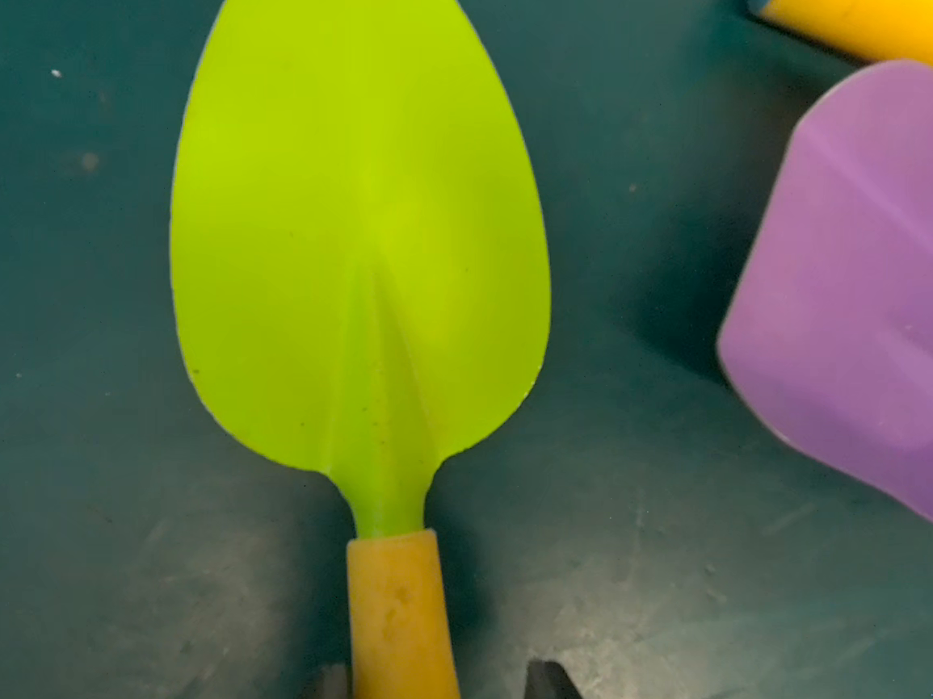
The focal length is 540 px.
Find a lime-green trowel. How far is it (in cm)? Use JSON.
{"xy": [359, 232], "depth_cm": 9.7}
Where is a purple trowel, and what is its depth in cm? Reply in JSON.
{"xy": [897, 339], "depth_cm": 11.0}
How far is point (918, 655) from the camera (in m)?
0.119
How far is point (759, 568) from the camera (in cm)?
11.6
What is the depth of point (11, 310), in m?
0.106
